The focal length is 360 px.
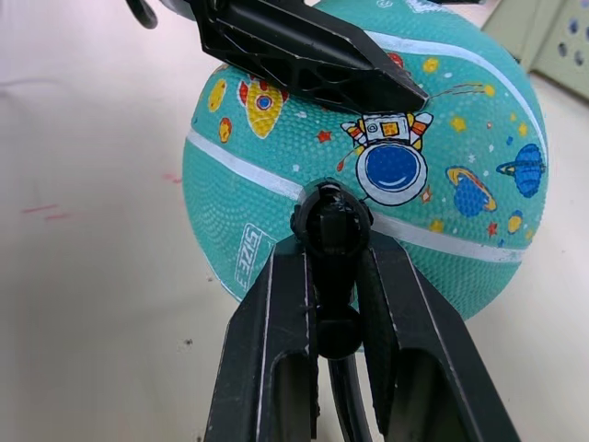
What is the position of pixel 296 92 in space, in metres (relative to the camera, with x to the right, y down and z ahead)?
(0.000, -0.040, 0.116)

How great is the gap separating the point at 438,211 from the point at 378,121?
33mm

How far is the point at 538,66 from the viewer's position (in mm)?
379

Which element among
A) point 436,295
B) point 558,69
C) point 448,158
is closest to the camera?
point 436,295

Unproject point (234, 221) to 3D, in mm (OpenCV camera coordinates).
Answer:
(-21, 1, 124)

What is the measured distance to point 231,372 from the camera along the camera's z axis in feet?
0.191

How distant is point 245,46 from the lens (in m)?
0.115

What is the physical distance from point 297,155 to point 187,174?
0.191 ft

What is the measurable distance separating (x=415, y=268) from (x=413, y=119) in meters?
0.054

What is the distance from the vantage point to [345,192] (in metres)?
0.088

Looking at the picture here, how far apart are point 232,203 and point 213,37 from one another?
5.6cm

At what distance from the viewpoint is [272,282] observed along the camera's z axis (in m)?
0.072

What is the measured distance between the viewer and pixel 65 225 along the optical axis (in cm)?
24.4

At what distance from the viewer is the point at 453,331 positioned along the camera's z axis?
0.062 m

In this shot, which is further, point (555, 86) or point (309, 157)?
point (555, 86)

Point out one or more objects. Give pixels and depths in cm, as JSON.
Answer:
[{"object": "thin black hose", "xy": [347, 391], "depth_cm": 9.7}]

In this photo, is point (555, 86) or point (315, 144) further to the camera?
point (555, 86)

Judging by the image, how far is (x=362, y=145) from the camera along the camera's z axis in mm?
109
